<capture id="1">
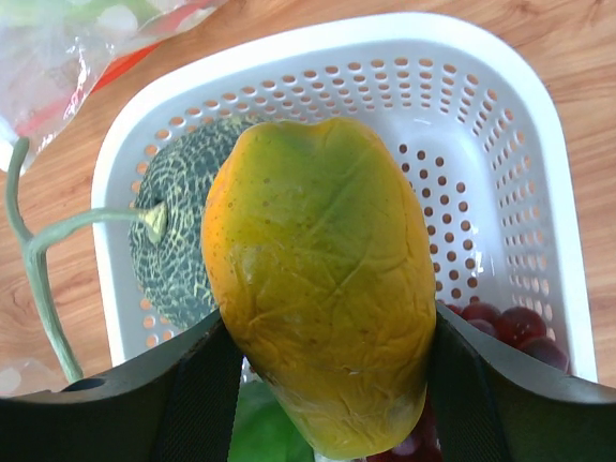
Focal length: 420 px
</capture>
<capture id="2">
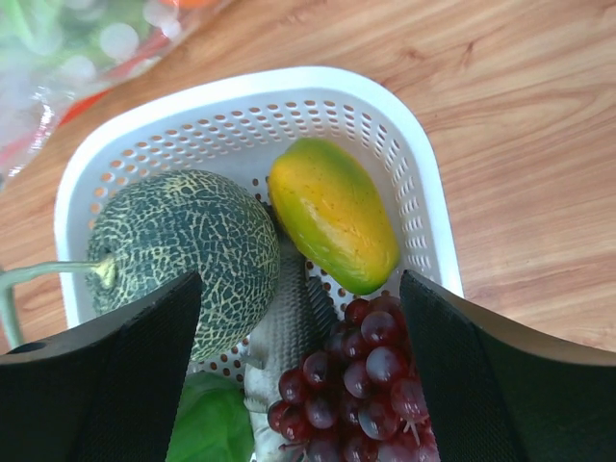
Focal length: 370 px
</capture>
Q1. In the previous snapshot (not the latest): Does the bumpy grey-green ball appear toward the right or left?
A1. left

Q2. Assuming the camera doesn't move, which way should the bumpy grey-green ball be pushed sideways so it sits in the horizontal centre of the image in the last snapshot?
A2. right

